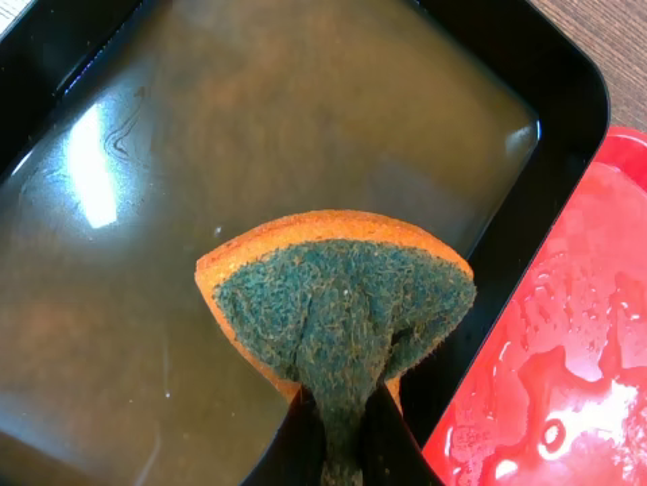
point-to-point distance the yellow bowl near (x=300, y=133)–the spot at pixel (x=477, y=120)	Not in this picture
